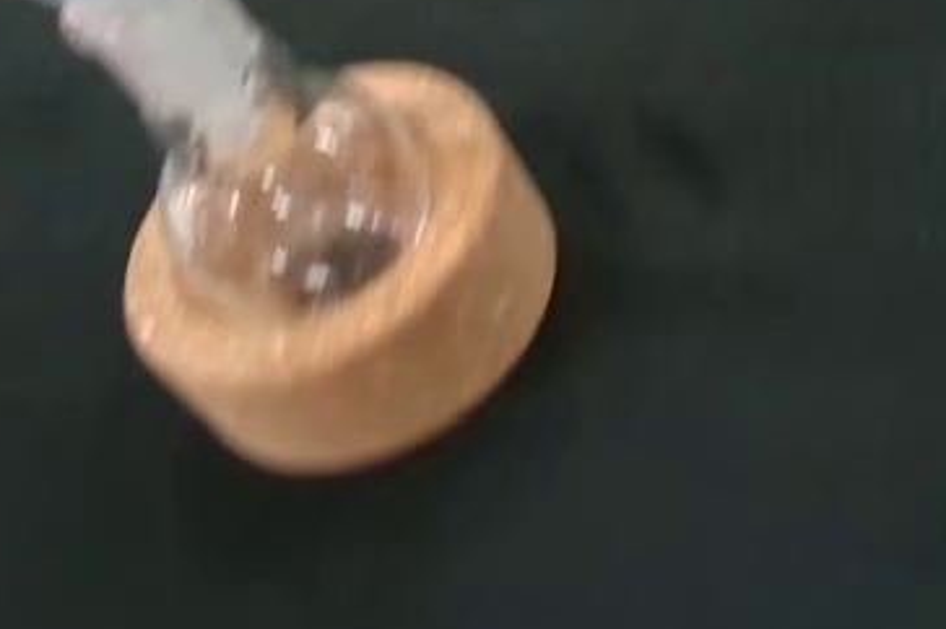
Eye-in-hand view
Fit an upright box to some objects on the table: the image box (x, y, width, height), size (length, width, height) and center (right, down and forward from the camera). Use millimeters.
- cork ring stand: [125, 65, 431, 408]; [77, 60, 31]; [-22, -5, 307] mm

